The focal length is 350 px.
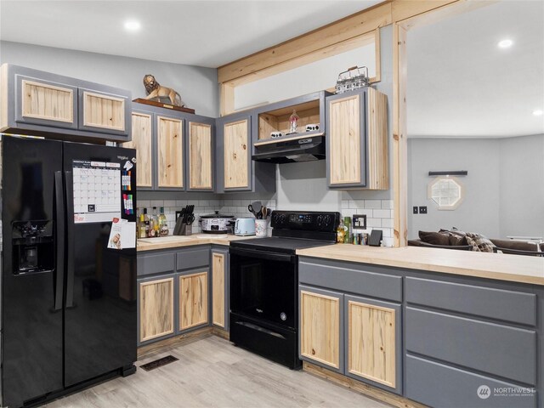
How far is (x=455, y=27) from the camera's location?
3.07m

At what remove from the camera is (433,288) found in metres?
1.97

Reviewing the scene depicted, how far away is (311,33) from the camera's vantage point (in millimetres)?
3172

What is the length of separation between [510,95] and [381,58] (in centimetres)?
322

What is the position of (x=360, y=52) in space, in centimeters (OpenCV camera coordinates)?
(75, -128, 298)

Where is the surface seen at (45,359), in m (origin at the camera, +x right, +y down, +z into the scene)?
(-1.41, 0.97, 2.20)

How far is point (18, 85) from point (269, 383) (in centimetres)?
258

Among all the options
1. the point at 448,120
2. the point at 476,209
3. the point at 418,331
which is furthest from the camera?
the point at 476,209

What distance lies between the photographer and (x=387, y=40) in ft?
9.00

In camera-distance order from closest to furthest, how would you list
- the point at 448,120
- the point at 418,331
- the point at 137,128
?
the point at 418,331 → the point at 137,128 → the point at 448,120

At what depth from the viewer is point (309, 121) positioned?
129 inches

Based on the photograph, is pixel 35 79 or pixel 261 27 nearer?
pixel 35 79

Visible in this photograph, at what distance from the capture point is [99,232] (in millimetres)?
2406

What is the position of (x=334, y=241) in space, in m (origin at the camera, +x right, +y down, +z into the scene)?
(0.52, 0.32, 2.97)

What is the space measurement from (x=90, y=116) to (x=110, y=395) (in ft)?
6.37

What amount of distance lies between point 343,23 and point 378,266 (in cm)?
203

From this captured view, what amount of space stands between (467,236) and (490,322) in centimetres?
365

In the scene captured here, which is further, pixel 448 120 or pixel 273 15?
pixel 448 120

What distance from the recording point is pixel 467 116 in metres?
5.99

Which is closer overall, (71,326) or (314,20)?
(71,326)

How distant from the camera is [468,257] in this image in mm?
2170

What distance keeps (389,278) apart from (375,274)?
95 mm

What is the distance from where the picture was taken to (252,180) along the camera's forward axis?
3.39 meters
